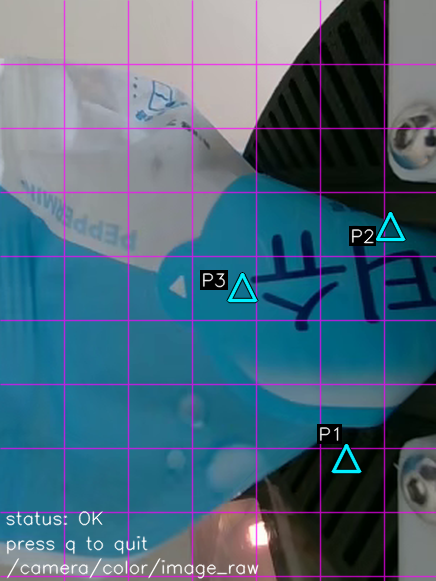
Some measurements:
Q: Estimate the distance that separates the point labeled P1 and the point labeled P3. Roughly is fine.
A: Roughly 0.03 metres.
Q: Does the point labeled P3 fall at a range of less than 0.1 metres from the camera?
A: Yes.
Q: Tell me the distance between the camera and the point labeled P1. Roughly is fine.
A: Roughly 0.09 metres.
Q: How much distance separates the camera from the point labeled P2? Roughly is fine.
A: Roughly 0.08 metres.
